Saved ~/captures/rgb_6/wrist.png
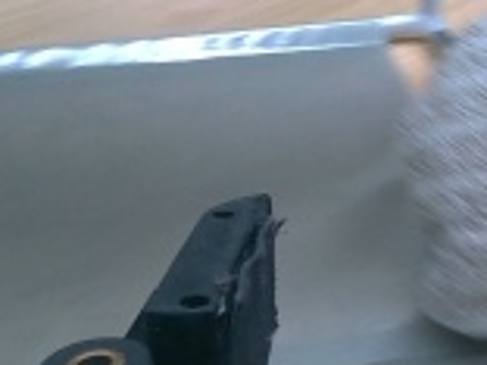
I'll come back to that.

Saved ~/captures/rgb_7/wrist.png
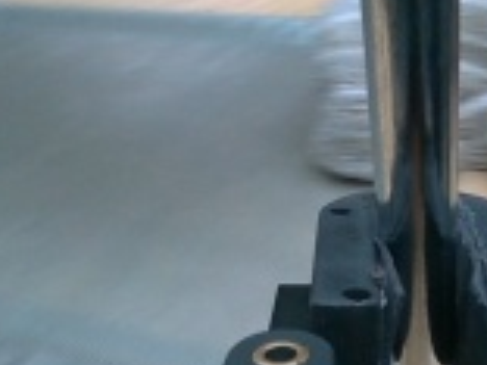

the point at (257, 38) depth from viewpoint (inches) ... 15
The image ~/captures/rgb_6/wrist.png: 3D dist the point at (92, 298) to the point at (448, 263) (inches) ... 5
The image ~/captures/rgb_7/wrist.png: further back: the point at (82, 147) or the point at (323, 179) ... point at (82, 147)
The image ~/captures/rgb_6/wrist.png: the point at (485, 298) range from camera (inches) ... 7
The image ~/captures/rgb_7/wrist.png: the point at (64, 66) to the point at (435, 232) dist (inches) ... 13
